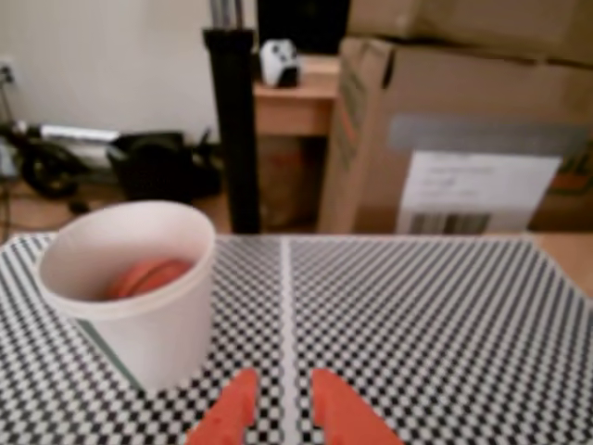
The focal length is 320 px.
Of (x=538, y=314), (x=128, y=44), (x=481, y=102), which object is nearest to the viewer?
(x=538, y=314)

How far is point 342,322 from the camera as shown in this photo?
0.788 feet

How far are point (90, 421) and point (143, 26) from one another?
43.97 inches

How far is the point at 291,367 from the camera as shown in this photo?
211 mm

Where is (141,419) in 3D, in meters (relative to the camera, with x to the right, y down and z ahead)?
(-0.087, 0.109, 0.181)

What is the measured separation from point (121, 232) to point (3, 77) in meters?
1.269

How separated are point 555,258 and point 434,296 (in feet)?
0.489

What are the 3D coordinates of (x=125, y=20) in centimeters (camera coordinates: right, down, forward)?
(-50.5, -61.5, 95.6)

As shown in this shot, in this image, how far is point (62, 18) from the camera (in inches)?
37.06

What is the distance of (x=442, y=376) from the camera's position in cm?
21.3

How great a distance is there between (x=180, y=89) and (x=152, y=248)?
3.394ft

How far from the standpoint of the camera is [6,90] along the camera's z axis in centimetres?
104.3

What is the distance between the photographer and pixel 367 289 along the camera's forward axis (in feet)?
0.871

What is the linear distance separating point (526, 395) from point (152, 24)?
1.194 metres

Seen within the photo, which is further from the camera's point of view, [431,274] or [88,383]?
[431,274]

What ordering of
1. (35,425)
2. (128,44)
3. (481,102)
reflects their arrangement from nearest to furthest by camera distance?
(35,425) → (481,102) → (128,44)

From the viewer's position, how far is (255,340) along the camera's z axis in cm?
22.4

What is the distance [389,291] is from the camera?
0.873 ft

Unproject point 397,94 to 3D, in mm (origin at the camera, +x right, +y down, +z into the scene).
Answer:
(105, -135, 329)

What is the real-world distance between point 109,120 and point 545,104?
1.226 metres

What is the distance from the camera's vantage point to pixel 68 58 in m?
1.005

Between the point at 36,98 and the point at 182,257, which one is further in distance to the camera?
the point at 36,98

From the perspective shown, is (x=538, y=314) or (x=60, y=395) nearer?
(x=60, y=395)
